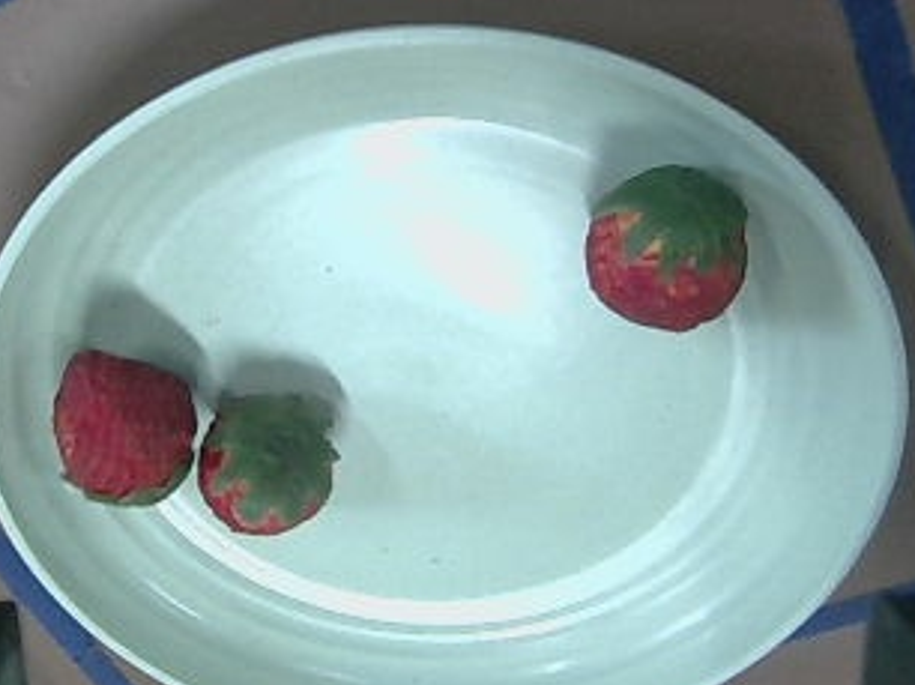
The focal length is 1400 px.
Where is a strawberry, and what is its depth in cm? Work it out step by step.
Location: (665, 252)
Edge pixels: (587, 248), (746, 248)
Apparent size = 746 − 587 = 159 px
Actual size ≈ 2.9 cm
Depth = focal length × actual size ÷ apparent size = 1400 × 2.9 ÷ 159 = 25.5 cm
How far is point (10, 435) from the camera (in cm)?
31.1
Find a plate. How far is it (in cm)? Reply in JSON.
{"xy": [593, 510], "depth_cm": 33.0}
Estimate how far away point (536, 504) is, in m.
0.330
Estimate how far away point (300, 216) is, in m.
0.288
